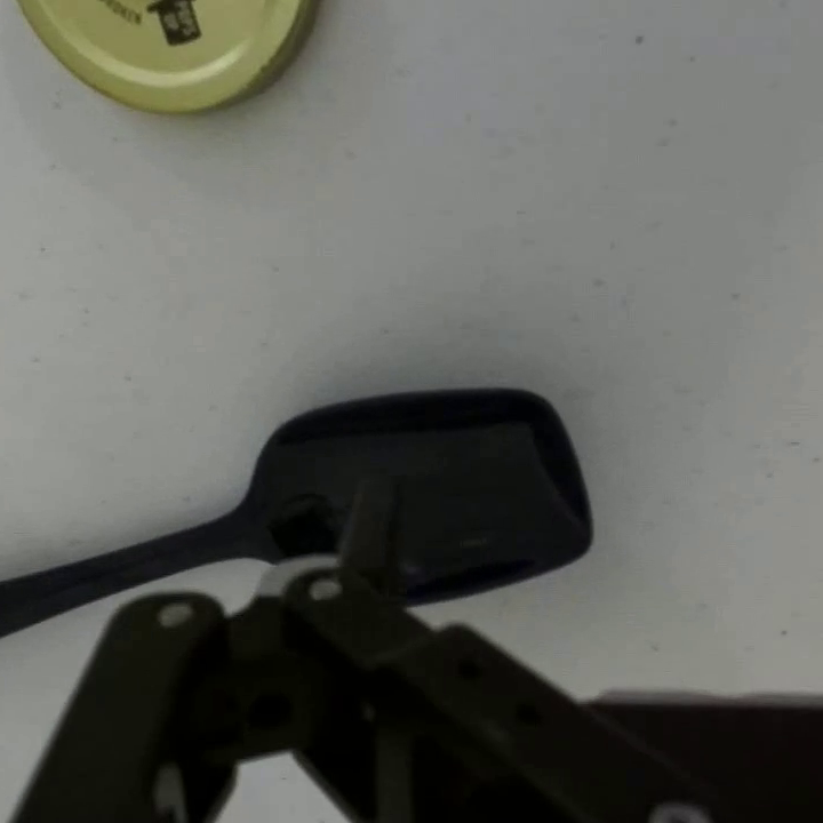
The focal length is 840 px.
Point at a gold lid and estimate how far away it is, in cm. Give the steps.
Pixel: (177, 55)
Edges: (55, 56), (293, 56)
Apparent size = 293 - 55 = 238 px
Physical size ≈ 5.3 cm
Distance = focal length · physical size / apparent size = 840 · 5.3 / 238 = 18.7 cm
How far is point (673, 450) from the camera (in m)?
0.221
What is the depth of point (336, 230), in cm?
20.6
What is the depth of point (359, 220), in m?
0.205
